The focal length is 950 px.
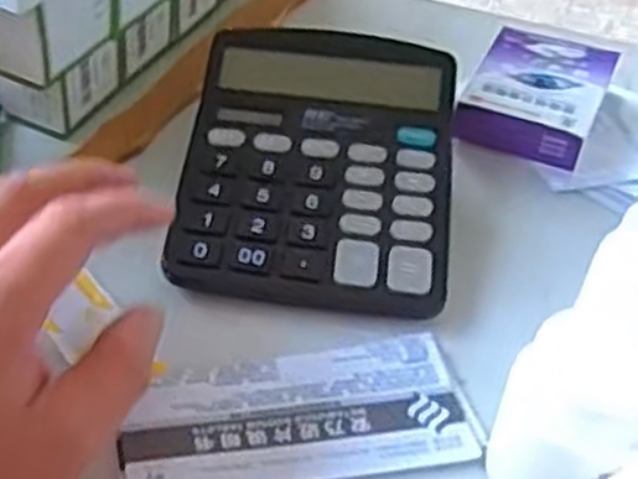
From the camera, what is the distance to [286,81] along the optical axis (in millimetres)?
463

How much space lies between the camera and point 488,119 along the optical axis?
47.4 centimetres

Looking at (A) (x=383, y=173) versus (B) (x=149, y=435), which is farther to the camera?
(A) (x=383, y=173)

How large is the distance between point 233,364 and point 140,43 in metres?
0.213

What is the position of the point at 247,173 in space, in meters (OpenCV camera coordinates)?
(-0.032, -0.029, 0.422)

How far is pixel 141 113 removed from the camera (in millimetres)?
475

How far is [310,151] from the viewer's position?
434 millimetres

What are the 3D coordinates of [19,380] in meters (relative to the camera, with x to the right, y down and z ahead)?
(-0.087, 0.041, 0.269)

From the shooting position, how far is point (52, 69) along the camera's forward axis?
0.405 metres

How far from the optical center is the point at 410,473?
1.114 ft

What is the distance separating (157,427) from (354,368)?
80mm

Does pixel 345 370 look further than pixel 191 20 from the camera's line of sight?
No

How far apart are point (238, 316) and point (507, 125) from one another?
17.4 centimetres

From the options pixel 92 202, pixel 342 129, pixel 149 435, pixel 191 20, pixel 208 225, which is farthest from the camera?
pixel 191 20

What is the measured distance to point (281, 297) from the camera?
0.386 metres

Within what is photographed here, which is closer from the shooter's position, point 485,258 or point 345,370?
point 345,370

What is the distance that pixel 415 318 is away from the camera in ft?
1.278

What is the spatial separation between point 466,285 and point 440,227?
0.027 metres

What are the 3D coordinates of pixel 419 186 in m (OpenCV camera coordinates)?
(0.043, -0.023, 0.426)

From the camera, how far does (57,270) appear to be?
0.285 m

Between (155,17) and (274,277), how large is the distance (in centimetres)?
19.1

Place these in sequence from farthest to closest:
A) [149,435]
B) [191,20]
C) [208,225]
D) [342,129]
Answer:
[191,20]
[342,129]
[208,225]
[149,435]

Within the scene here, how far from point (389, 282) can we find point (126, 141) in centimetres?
15.5
